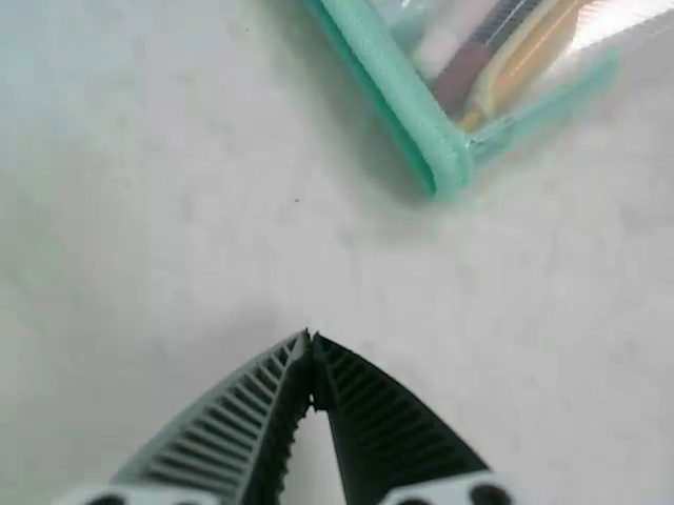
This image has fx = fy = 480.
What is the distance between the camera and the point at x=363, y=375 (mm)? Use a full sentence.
The image puts the point at x=363, y=375 at a depth of 110 mm.

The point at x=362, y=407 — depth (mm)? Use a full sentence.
From where the picture was taken, the point at x=362, y=407 is about 101 mm away.

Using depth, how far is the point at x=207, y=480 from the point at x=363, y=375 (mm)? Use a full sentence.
The vector from the point at x=207, y=480 to the point at x=363, y=375 has a length of 42 mm.

